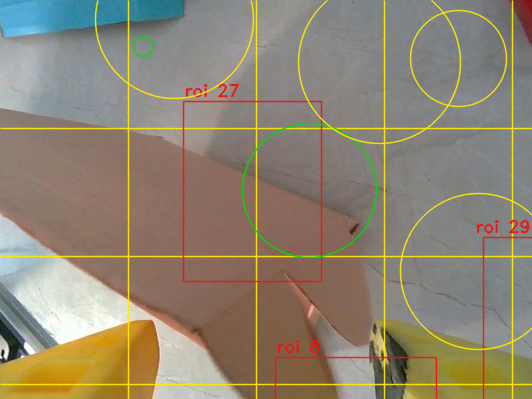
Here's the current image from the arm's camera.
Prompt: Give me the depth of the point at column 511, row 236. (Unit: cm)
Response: 18.6 centimetres

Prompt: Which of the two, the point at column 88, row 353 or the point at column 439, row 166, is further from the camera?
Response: The point at column 439, row 166

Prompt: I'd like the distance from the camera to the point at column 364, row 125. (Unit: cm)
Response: 21.7 centimetres

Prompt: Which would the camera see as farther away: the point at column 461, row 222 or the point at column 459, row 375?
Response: The point at column 461, row 222

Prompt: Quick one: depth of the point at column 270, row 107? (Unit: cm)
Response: 24.5 centimetres

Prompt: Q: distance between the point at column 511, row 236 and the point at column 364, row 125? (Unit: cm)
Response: 9.6 centimetres

